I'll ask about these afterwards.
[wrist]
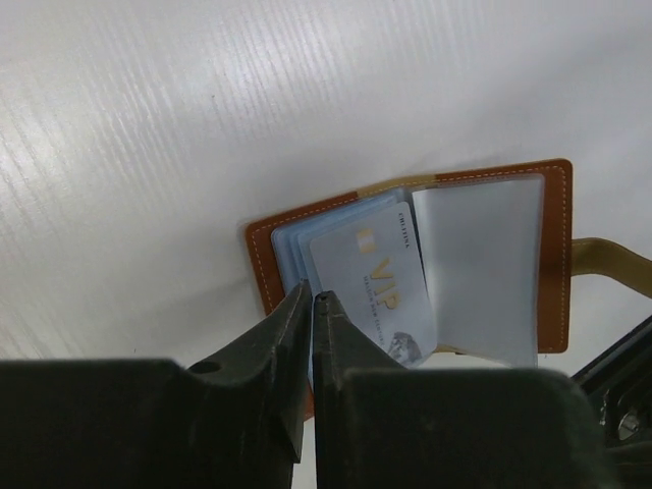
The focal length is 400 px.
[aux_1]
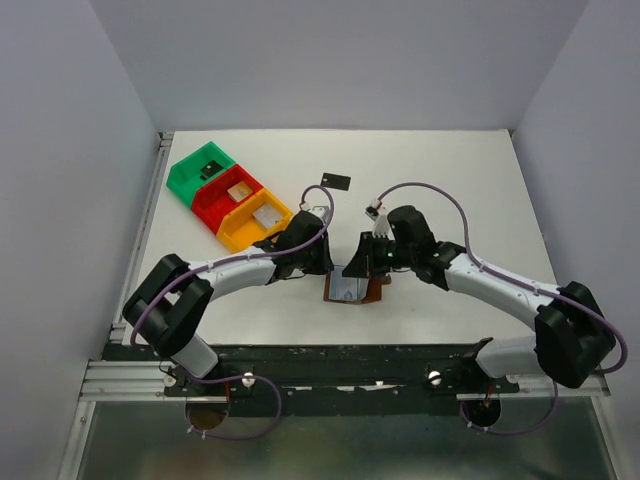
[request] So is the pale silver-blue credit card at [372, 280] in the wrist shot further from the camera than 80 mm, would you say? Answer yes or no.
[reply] Yes.
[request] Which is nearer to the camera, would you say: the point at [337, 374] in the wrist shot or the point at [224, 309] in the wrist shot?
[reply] The point at [337, 374] in the wrist shot.
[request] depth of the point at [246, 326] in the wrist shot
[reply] 181 mm.
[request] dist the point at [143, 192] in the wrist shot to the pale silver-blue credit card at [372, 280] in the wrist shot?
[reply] 107 mm.
